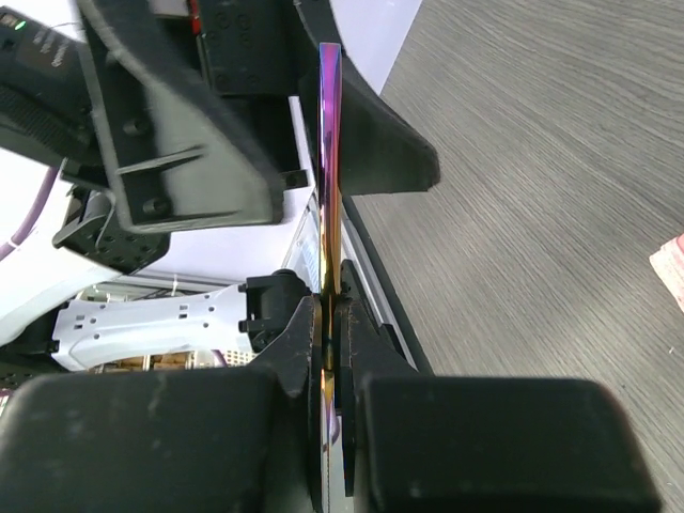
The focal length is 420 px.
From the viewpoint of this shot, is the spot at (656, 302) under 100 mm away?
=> no
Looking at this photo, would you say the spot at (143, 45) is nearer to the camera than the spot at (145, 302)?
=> yes
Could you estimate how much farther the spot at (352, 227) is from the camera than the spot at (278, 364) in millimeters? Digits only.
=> 520
